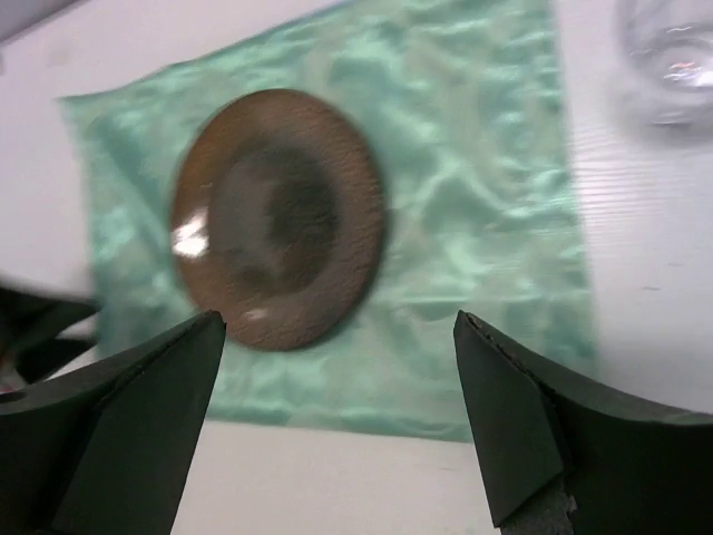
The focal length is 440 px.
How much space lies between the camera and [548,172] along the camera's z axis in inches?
12.55

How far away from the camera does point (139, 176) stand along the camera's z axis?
0.510 meters

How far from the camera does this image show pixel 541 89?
32.0 cm

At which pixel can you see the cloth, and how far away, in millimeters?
(479, 223), 342 millimeters

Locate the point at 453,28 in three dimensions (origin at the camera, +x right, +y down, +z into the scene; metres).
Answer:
(0.078, -0.196, 0.345)

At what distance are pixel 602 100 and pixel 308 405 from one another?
13.61 inches

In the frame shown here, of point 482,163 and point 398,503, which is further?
point 398,503

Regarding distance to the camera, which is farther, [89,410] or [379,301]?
[379,301]

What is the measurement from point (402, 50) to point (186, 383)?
0.341m

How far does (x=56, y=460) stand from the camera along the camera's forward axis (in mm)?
67

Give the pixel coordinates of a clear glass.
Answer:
(668, 50)

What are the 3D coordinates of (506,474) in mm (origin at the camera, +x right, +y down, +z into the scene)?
(35, 47, 102)

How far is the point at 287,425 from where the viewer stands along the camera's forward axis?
428 millimetres

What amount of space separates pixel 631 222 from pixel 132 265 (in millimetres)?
514

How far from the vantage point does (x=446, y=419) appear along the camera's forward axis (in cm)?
35.7

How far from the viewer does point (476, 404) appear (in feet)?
0.416

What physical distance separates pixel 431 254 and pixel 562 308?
0.106m

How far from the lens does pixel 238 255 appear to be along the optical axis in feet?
1.457
